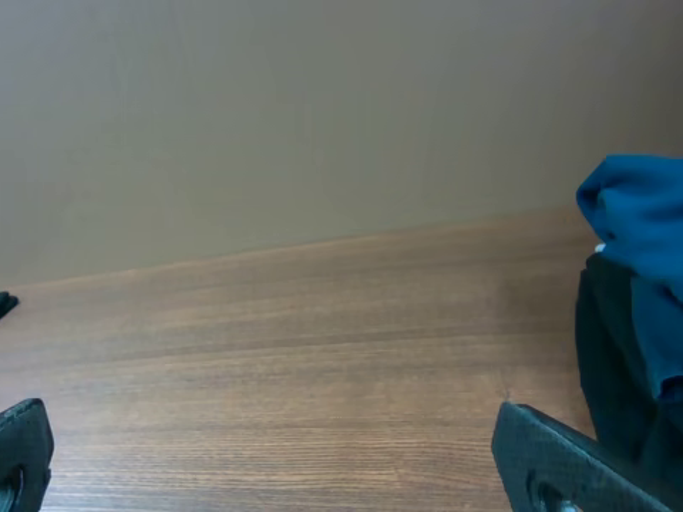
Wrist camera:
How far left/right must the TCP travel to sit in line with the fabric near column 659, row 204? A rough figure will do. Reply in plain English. From here, 0.23 m to the right.
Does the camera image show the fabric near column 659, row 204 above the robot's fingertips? Yes.
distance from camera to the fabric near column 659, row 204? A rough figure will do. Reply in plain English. The fabric near column 659, row 204 sits about 0.29 m away.
